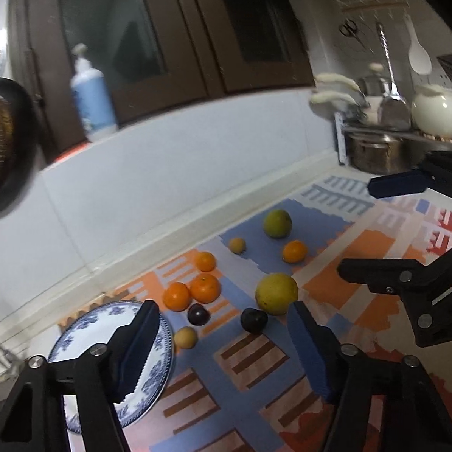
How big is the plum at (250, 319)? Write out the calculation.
True size ≈ 3.0 cm
Edge pixels: (240, 316), (266, 325)
Size in the image = √((266 - 240)² + (325 - 316)²) = 28 px
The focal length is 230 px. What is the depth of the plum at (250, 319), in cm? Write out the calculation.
Distance = focal length · true size / size in the image = 230 · 3.0 / 28 = 24.6 cm
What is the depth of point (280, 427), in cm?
15.1
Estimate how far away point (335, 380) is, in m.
0.060
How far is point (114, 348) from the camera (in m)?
0.075
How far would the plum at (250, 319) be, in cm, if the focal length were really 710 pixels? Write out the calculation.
Distance = focal length · true size / size in the image = 710 · 3.0 / 28 = 76.1 cm
